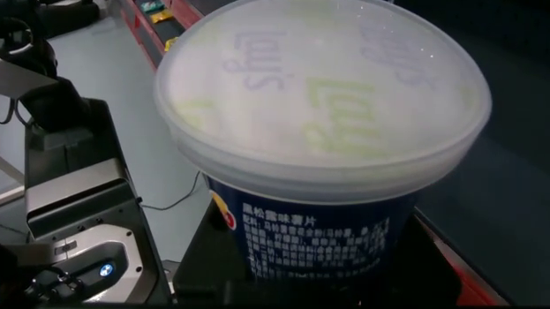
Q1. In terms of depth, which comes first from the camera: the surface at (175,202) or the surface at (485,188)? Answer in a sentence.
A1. For the surface at (175,202) versus the surface at (485,188), closer to the camera is the surface at (485,188).

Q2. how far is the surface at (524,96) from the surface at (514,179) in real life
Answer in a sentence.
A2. Between the surface at (514,179) and the surface at (524,96), the distance is 12.6 cm.

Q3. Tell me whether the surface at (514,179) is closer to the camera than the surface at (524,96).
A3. Yes.

